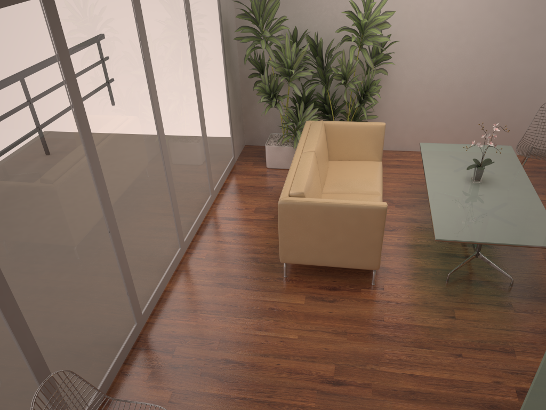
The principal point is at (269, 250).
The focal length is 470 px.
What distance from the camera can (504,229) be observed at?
12.2ft

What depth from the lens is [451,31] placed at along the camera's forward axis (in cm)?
537

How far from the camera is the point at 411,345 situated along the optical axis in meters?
3.54

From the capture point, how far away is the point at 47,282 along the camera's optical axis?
2567mm

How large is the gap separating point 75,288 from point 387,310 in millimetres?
2377

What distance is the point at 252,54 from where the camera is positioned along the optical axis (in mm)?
5941

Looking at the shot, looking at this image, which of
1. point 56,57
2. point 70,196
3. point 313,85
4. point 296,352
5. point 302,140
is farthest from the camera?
point 313,85

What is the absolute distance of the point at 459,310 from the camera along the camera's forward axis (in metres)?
3.81

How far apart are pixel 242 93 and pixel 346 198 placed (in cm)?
260

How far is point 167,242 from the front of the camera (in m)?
4.16

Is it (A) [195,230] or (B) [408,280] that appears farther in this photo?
(A) [195,230]

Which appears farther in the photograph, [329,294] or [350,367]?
[329,294]

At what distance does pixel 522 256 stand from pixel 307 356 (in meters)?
2.34

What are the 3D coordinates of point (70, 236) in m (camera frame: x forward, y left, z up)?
(2.74, 1.16, 0.08)

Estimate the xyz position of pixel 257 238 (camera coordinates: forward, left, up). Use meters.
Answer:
(4.77, 0.12, 0.12)

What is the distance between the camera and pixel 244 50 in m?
5.93

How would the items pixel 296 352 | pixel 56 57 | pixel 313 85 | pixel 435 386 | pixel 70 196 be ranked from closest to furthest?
pixel 56 57 < pixel 70 196 < pixel 435 386 < pixel 296 352 < pixel 313 85

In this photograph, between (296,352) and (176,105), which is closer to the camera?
(296,352)

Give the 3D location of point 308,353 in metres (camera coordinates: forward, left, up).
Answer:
(3.52, -0.29, -0.76)

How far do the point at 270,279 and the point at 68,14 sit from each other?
8.30ft

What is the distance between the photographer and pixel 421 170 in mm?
5830

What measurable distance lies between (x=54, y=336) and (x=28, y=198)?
2.63 ft

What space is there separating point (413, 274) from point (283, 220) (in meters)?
1.30
